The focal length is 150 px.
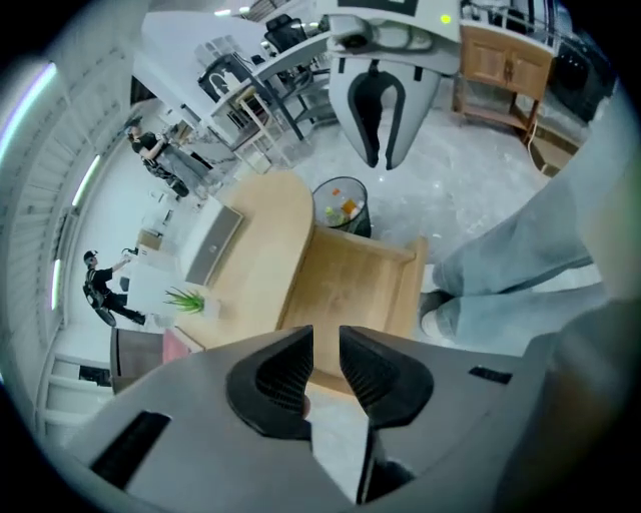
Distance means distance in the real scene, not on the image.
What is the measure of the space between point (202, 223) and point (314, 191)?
0.423 metres

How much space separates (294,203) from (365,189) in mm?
297

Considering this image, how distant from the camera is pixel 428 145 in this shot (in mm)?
741

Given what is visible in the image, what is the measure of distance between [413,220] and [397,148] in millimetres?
646

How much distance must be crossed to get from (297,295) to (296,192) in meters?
0.251

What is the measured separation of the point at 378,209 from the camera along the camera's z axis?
2.431ft

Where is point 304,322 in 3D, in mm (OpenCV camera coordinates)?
(-47, 165, 350)

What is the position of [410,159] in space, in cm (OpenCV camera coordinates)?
(52.3, -58.0, 75.9)

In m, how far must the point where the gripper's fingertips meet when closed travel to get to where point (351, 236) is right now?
0.241

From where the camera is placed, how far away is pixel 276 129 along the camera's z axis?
1.633 m

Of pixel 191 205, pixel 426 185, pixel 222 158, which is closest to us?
pixel 426 185

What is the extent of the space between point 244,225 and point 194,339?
375mm

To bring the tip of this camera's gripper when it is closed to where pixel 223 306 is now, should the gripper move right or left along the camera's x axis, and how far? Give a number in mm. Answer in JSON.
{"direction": "left", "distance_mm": 252}

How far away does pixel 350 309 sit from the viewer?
1.148 feet

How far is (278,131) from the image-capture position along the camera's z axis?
1625mm

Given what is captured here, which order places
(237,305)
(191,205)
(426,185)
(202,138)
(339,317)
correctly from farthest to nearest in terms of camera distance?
(191,205), (202,138), (426,185), (339,317), (237,305)

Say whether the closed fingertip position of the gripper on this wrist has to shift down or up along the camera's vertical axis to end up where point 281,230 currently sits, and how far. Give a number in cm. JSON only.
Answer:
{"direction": "up", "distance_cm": 10.5}

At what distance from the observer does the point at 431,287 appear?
49.0 cm

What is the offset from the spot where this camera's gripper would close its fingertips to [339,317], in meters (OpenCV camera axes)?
(0.028, 0.097, 0.237)

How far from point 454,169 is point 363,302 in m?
0.914

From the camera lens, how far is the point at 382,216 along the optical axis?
721 mm

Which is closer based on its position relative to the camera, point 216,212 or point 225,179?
point 216,212

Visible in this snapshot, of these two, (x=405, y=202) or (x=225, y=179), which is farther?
(x=225, y=179)

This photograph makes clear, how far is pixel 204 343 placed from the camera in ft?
1.014

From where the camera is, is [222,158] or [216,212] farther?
[222,158]

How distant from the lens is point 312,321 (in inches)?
13.76

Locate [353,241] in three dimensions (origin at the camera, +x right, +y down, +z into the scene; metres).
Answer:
(0.064, -0.029, 0.331)
